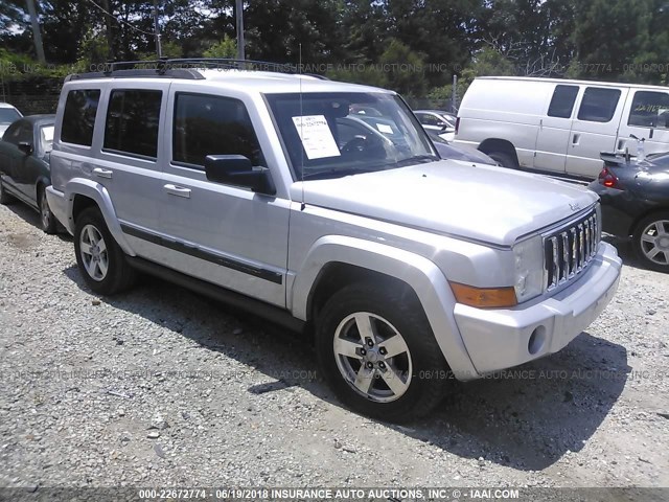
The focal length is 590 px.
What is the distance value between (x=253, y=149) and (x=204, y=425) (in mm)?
1724

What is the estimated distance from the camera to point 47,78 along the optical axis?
2650 cm

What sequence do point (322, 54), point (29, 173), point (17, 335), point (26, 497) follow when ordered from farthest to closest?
1. point (322, 54)
2. point (29, 173)
3. point (17, 335)
4. point (26, 497)

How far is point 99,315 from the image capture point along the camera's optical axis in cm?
495

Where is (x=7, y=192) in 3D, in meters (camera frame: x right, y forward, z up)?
(-5.07, 9.23, 0.90)

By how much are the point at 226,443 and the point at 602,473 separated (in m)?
1.99

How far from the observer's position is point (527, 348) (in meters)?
2.93

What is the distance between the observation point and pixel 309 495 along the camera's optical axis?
2879 mm

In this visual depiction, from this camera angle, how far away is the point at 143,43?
123 ft

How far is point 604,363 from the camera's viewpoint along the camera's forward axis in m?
4.21

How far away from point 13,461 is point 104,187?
252cm

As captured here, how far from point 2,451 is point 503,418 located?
2792 mm

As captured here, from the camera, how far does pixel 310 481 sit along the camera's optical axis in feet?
9.74

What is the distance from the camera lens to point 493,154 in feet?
35.9

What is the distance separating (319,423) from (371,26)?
42.7 meters

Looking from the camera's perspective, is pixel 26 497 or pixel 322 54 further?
pixel 322 54

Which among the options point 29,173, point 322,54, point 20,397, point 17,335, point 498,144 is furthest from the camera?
point 322,54

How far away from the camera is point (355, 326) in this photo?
3484 millimetres

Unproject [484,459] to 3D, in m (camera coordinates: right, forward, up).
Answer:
(0.79, 3.15, -1.10)

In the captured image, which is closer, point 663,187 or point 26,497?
point 26,497

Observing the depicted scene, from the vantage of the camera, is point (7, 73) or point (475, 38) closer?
point (7, 73)

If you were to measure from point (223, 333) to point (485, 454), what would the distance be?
88.7 inches

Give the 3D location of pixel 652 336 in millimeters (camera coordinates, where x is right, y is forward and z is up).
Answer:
(2504, 4680, -670)
